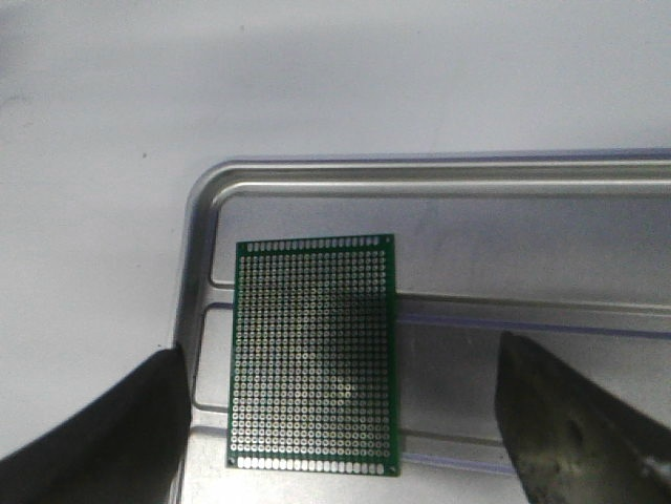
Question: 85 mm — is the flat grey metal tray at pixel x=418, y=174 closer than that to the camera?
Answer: No.

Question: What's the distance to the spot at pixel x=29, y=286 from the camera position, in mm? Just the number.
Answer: 223

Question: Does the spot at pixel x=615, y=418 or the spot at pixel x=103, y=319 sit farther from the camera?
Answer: spot at pixel x=103, y=319

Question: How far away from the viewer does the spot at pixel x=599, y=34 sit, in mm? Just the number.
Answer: 191

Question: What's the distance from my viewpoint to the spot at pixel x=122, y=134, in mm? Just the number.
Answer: 230

